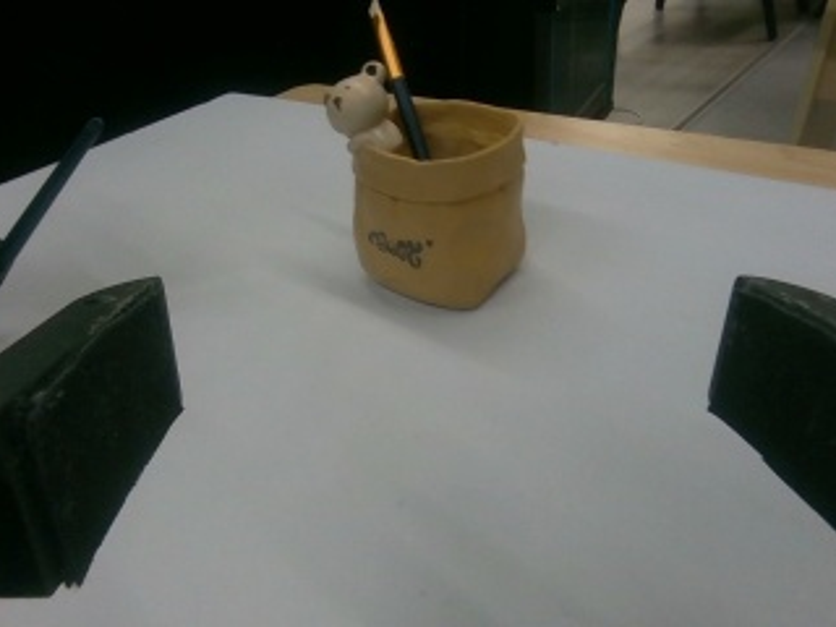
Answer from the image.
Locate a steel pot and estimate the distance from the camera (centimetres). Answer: Steel pot not visible.
